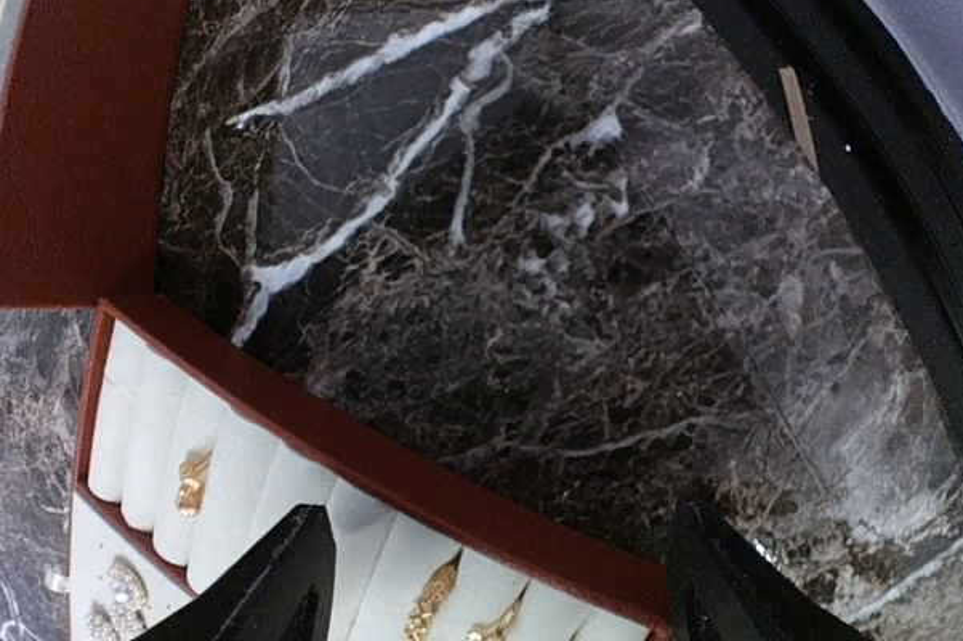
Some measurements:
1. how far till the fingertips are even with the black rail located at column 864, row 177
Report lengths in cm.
5.6 cm
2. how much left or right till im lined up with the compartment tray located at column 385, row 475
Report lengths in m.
left 0.023 m
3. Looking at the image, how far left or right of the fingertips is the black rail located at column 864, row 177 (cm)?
right 9.5 cm
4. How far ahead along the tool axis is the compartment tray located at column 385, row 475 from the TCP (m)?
0.013 m
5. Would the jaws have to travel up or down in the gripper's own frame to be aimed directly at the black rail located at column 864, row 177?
up
